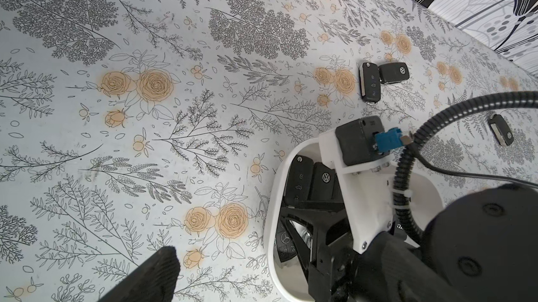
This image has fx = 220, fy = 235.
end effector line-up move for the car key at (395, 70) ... Right by 8in and up by 0in
